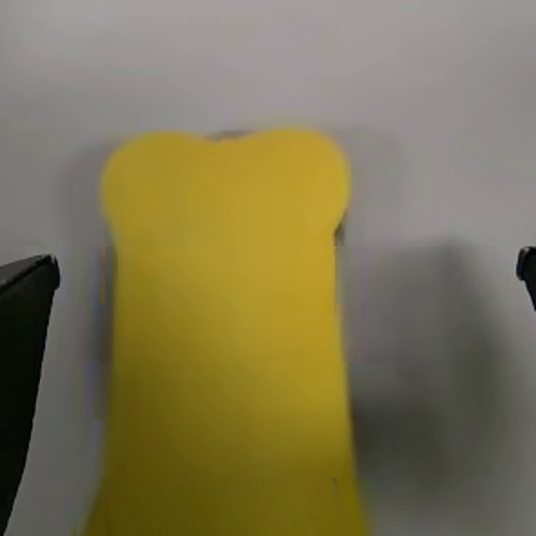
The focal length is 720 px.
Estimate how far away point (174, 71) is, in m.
0.130
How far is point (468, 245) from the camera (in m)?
0.121
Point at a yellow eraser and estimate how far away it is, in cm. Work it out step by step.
Pixel: (227, 511)
Opposite edges: (111, 388), (345, 376)
Size in pixels = sqrt((345 - 111)^2 + (388 - 376)^2) = 234 px
Actual size: about 3.3 cm
Depth = focal length * actual size / size in pixels = 720 * 3.3 / 234 = 10.2 cm
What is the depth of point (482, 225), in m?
0.122
